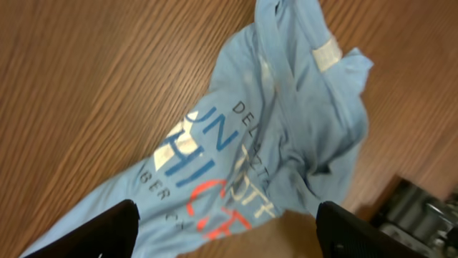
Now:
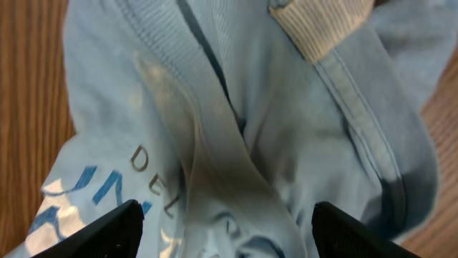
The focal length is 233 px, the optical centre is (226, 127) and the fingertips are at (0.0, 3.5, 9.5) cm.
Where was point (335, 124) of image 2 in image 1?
[328, 99]
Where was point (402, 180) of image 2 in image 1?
[355, 126]
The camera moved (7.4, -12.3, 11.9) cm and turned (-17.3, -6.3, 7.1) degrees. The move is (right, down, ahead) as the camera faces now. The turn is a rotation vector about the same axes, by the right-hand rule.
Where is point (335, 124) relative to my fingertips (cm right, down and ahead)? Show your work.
In image 1: (328, 99)
Lens distortion: small
Without the rotation = (328, 99) rotated by (17.3, 6.3, -7.1) degrees = (363, 2)
Shift in y = 2 − 124 = -122 px
Pixels from centre = 2 − 127 = -125 px
Depth = (focal length × move down − pixels from centre × move ahead) ÷ shift = (233 × (-12.3) − (-125) × 11.9) ÷ (-122) = (-2865.9 − (-1487.5)) ÷ (-122) = -1378.4 ÷ (-122) = 11.3 cm
Right of the camera = (x − centre x) × depth ÷ focal length = (335 − 226) × 11.3 ÷ 233 = 5.3 cm
Down from the camera = (y − centre y) × depth ÷ focal length = (124 − 127) × 11.3 ÷ 233 = -0.1 cm
From the fingertips = (right, down, depth) − fingertips = (5.3, -0.1, 11.3) − (0.0, 3.5, 9.5) = (5.3, -3.6, 1.8) cm
If I closed now, would that point be between the fingertips? no
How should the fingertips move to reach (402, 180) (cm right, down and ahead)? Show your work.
In image 1: (355, 126)
Lens distortion: small
Without the rotation = (355, 126) rotated by (17.3, 6.3, -7.1) degrees = (395, 30)
Shift in y = 30 − 180 = -150 px
Pixels from centre = 30 − 127 = -97 px
Depth = (focal length × move down − pixels from centre × move ahead) ÷ shift = (233 × (-12.3) − (-97) × 11.9) ÷ (-150) = (-2865.9 − (-1154.3)) ÷ (-150) = -1711.6 ÷ (-150) = 11.4 cm
Right of the camera = (x − centre x) × depth ÷ focal length = (402 − 226) × 11.4 ÷ 233 = 8.6 cm
Down from the camera = (y − centre y) × depth ÷ focal length = (180 − 127) × 11.4 ÷ 233 = 2.6 cm
From the fingertips = (right, down, depth) − fingertips = (8.6, 2.6, 11.4) − (0.0, 3.5, 9.5) = (8.6, -0.9, 1.9) cm
If I closed now, would that point be between the fingertips? no
